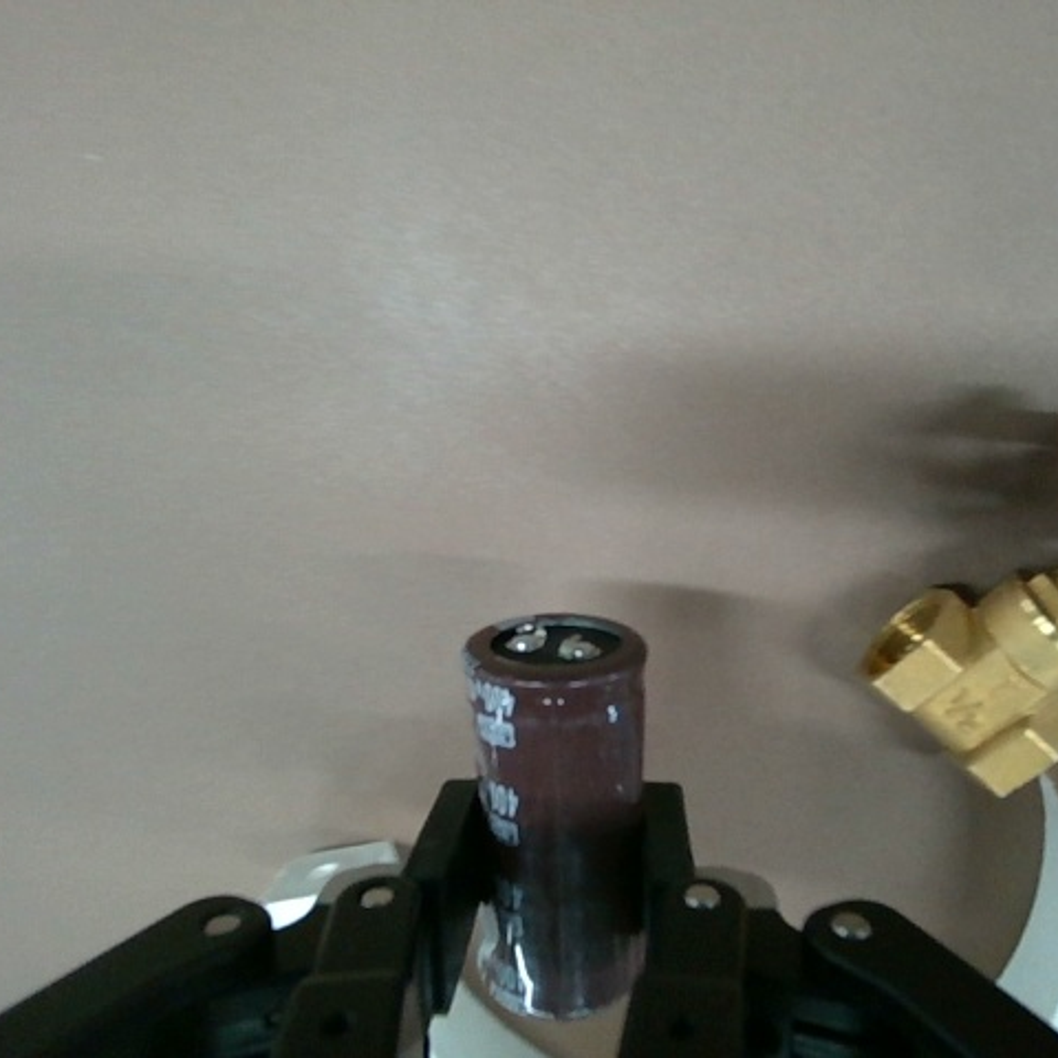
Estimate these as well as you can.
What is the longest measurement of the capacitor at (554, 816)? about 6.6 cm
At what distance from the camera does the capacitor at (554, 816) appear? about 13.3 cm
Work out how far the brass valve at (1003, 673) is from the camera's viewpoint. about 15.6 cm
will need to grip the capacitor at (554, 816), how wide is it about 2.5 cm
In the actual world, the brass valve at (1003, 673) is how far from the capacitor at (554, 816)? about 8.6 cm
